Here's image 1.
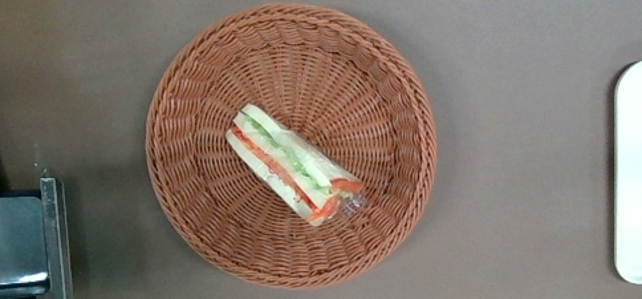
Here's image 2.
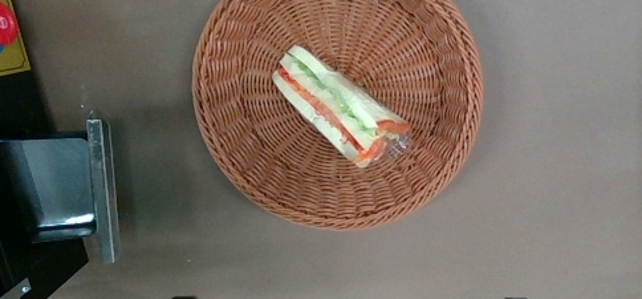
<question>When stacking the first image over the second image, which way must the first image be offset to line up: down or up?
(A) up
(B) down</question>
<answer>(A)</answer>
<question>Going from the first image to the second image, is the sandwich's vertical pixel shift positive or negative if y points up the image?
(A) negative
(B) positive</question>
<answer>(B)</answer>
